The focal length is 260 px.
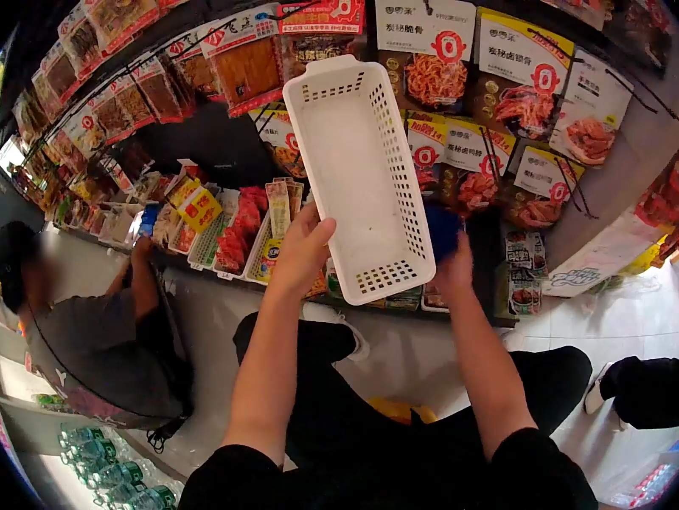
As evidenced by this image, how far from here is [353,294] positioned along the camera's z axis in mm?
339

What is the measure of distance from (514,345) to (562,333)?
30.2 cm

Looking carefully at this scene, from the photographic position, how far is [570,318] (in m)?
0.720

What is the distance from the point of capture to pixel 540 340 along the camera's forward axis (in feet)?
2.351

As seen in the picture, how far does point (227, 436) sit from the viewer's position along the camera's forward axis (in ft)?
0.902

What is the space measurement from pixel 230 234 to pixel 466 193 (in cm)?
69.0

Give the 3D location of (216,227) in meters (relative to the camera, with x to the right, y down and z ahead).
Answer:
(-0.452, -0.097, 0.882)

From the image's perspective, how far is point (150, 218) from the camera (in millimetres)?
844

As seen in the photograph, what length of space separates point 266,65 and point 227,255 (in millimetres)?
533

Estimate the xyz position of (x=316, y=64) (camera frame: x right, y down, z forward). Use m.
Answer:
(-0.029, -0.214, 0.236)

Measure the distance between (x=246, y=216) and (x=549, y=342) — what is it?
1.183 m

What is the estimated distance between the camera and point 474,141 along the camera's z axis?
0.510 metres

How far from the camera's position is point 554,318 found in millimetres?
735

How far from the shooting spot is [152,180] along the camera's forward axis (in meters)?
0.947

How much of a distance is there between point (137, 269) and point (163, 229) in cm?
20.8

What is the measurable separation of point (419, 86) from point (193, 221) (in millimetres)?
767

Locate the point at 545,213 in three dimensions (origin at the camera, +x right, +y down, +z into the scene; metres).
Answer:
(0.552, -0.106, 0.535)

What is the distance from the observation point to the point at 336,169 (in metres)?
0.365
